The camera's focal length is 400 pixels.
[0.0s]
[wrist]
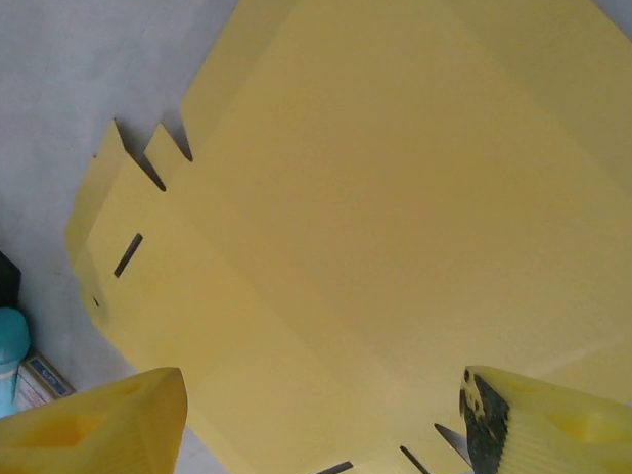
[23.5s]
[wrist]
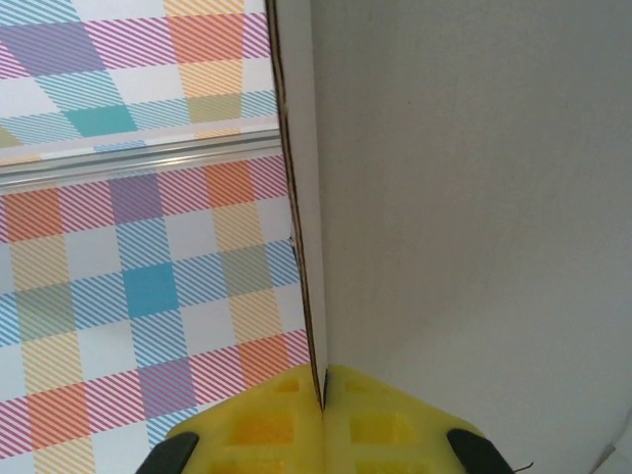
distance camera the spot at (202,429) The spot at (202,429) sits about 0.065 m away.
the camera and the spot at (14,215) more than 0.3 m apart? yes
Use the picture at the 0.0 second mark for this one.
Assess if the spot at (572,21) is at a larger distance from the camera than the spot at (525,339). no
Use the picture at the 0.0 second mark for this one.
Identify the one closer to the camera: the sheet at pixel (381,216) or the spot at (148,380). Looks like the spot at (148,380).
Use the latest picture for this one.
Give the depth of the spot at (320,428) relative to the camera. I'd say 0.065 m.
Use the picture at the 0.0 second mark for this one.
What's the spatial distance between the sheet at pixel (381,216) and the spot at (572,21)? It's about 0.102 m.
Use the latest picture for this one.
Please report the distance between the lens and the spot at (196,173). I'd say 0.785 m.
